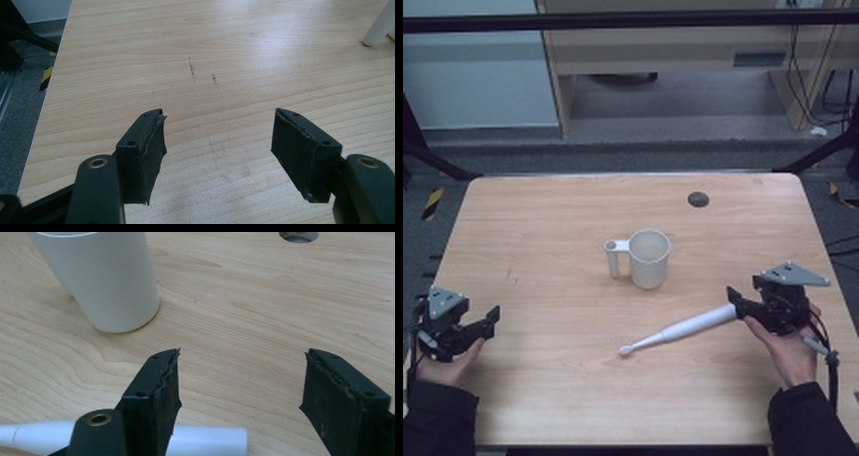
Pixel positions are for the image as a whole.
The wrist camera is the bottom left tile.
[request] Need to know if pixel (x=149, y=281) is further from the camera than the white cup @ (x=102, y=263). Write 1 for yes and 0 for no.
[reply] 1
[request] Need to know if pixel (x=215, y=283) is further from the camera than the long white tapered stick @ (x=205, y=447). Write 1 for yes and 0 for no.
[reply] 1
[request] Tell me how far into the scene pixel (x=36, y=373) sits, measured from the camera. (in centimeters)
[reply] 23.5 cm.
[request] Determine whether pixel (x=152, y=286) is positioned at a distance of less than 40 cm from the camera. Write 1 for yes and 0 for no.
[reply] 1
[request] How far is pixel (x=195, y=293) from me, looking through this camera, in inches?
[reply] 11.1 in.
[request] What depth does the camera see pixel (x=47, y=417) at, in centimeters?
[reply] 20.7 cm.
